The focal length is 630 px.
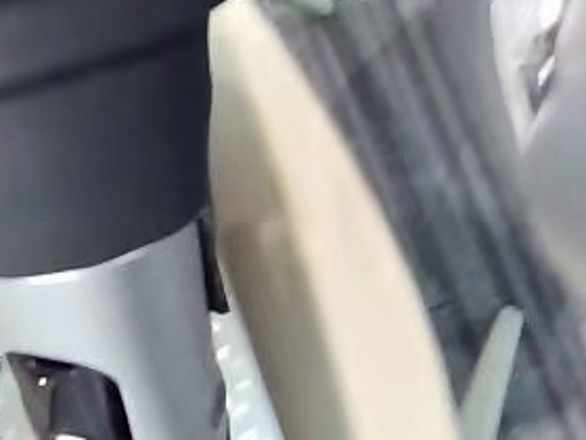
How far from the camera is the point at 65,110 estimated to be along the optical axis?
0.188 feet

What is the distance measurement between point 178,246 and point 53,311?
0.01m

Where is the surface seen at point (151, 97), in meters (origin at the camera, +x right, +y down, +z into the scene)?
(-0.014, -0.012, 0.061)

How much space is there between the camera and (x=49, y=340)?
0.07 metres

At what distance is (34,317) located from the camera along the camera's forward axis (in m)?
0.07

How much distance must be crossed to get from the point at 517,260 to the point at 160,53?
23.49 inches

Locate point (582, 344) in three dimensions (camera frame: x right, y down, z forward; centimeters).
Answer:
(25.5, 10.8, 60.2)

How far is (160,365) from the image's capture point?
0.07 meters

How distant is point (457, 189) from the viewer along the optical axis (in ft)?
2.06

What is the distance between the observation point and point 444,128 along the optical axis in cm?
62.5

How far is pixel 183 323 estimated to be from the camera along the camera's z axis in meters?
0.07

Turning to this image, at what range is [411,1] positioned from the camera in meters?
0.62

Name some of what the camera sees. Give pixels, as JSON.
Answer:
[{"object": "chair seat", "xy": [310, 313]}]

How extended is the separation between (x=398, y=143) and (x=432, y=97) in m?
0.06
